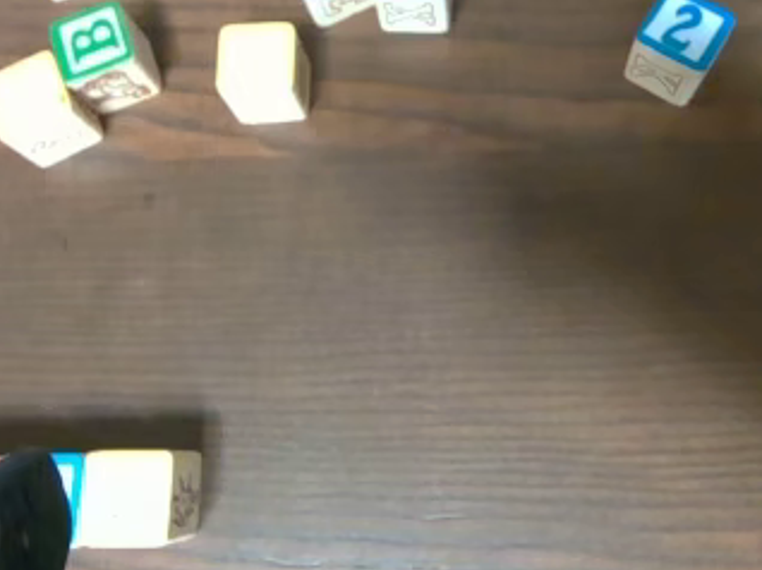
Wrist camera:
The green-lettered block at (101, 46) has a width of 0.034 m.
The green-lettered block at (101, 46) sits 0.307 m from the camera.
